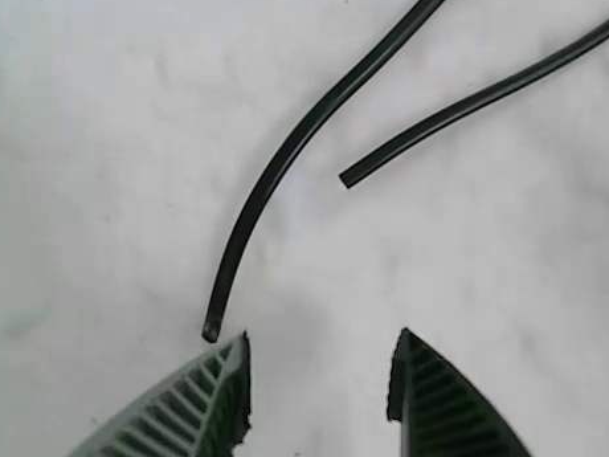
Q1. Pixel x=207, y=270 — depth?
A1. ~146 millimetres

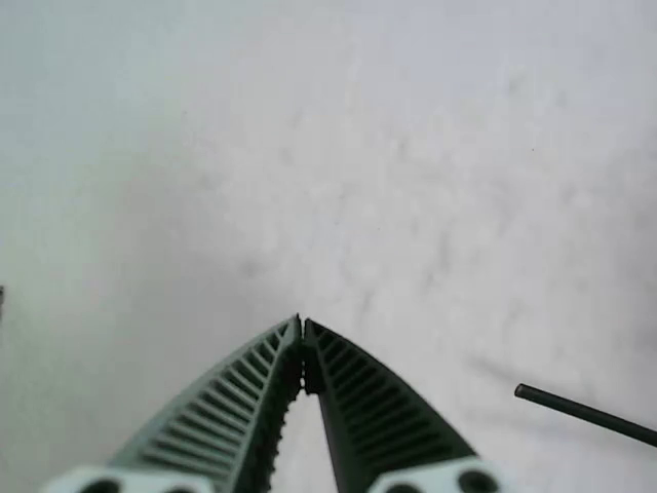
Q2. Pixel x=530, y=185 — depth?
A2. ~171 millimetres

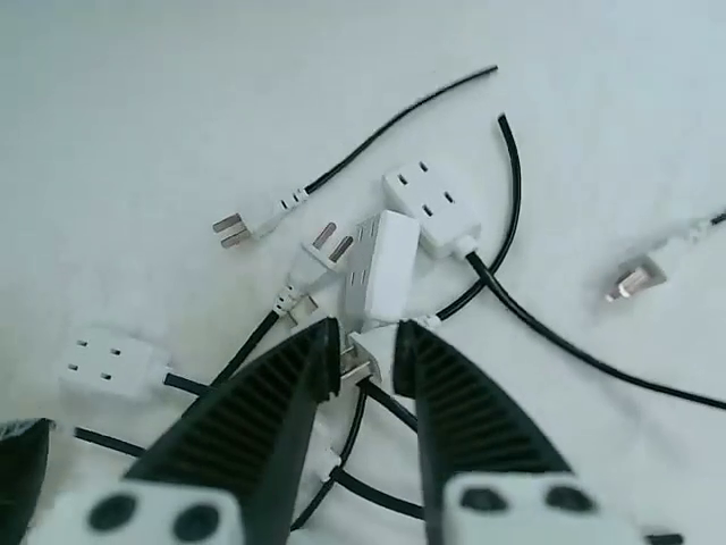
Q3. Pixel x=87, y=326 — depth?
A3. ~292 millimetres

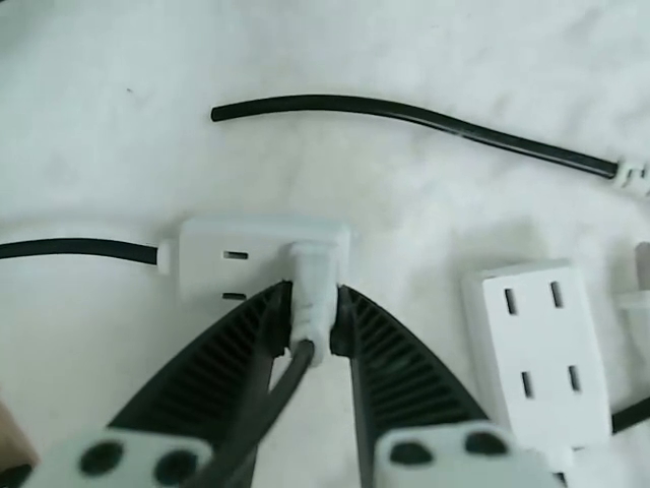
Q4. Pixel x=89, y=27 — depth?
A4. ~159 millimetres

